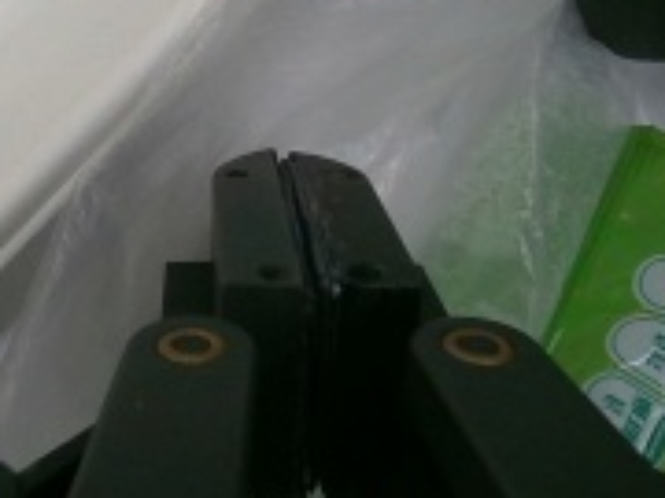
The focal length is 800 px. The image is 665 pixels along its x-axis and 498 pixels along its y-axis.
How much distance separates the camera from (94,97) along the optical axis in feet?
0.334

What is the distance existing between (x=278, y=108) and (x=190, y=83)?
0.012 m

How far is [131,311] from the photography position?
0.092 m

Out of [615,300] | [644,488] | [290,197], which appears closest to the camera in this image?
[644,488]

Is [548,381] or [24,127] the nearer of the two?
[548,381]

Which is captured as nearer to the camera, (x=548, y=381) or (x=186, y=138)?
(x=548, y=381)

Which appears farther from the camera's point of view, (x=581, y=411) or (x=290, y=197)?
(x=290, y=197)

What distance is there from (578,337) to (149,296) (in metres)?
0.052

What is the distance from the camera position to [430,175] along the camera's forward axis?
11.1 centimetres

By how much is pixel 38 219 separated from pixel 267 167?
2.8 centimetres

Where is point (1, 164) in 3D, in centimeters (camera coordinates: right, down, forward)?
(-4.2, -1.1, 9.7)

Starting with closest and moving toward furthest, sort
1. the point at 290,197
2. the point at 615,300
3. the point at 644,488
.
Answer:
the point at 644,488 < the point at 290,197 < the point at 615,300

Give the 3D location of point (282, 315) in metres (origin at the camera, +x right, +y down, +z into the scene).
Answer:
(-0.005, 0.006, 0.071)

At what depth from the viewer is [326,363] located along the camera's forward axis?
7.3 centimetres

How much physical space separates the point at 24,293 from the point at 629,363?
75mm

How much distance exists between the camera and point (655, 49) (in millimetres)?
137

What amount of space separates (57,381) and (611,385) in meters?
0.066

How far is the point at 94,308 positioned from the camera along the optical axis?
90 millimetres

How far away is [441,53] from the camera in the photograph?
11.7 cm

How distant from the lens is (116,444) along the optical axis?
5.4 centimetres

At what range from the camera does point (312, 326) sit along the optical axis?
73 millimetres

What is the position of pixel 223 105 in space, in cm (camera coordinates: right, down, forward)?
(-1.4, -1.8, 10.1)
